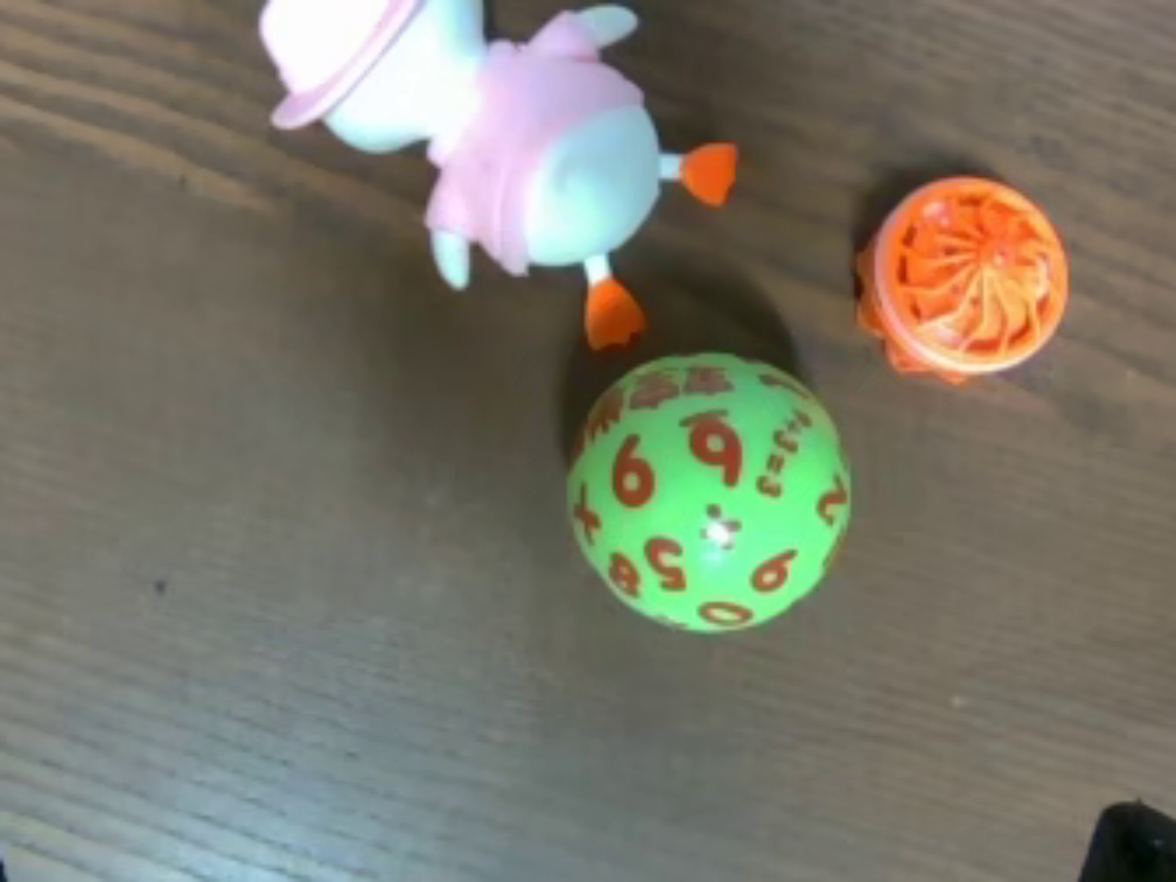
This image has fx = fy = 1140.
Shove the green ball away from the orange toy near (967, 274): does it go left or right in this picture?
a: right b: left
b: left
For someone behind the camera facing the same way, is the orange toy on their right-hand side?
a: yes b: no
a: yes
